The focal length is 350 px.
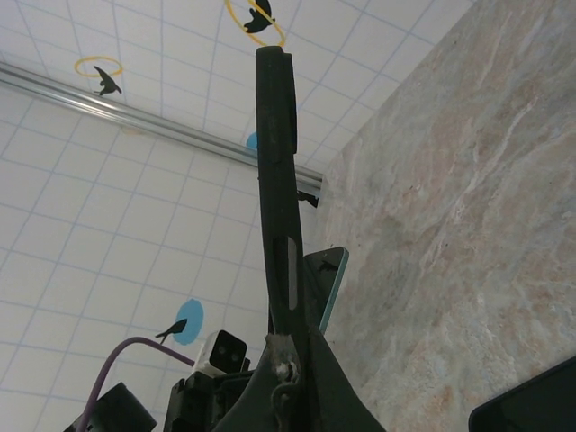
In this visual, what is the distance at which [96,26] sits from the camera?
22.26 inches

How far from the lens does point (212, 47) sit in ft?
1.852

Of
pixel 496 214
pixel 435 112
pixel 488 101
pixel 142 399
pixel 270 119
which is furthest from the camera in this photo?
pixel 142 399

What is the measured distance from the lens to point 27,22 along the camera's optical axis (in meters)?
0.582

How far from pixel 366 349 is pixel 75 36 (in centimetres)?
67.1

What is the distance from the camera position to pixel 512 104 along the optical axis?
301mm

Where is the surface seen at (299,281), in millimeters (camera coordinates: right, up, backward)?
(2, -15, -82)

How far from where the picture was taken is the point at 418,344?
0.323 m

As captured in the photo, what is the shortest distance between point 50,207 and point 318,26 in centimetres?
57.0

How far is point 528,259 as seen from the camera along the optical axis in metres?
0.242

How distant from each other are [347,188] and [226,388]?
399 mm

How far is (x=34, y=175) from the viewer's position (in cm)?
66.0

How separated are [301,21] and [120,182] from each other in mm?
469

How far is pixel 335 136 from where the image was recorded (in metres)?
0.704

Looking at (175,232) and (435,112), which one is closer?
(435,112)

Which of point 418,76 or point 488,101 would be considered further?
point 418,76

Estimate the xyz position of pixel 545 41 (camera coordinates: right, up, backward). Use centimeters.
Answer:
(20.9, 14.4, -28.7)
